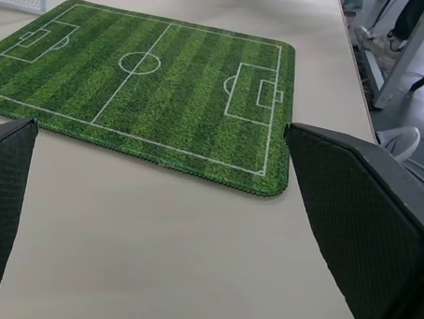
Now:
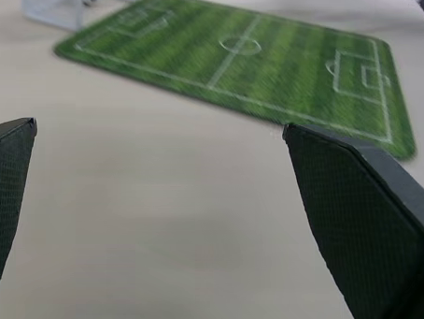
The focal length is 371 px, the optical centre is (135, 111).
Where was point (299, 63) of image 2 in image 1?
[196, 82]
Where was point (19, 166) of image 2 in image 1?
on the gripper
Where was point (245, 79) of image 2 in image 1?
[132, 108]
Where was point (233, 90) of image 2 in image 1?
[115, 124]
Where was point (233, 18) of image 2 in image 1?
[142, 29]
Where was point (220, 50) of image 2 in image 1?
[116, 73]
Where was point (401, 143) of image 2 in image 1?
[274, 176]
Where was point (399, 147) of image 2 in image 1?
[271, 181]
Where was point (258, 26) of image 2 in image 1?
[165, 37]
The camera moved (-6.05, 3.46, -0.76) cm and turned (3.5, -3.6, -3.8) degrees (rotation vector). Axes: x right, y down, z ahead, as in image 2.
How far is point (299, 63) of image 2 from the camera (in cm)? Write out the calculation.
Match in image 1: (196, 82)
Lens distortion: small
With the camera's turn undone = (196, 82) rotated by (-3.5, 3.6, 3.8) degrees = (221, 109)
Shift in x = 221 - 299 = -78 px
Pixels from centre = 221 - 135 = 86 px
Depth = (focal length × move right - pixels from centre × move ahead) / shift = (371 × (-6.05) - 86 × (-0.76)) / (-78) = (-2244.55 - (-65.36)) / (-78) = -2179.19 / (-78) = 27.9 cm
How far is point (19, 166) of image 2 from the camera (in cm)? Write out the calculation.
Match in image 1: it moves with the camera, so can't triangulate
Depth by eye ≈ 8.9 cm
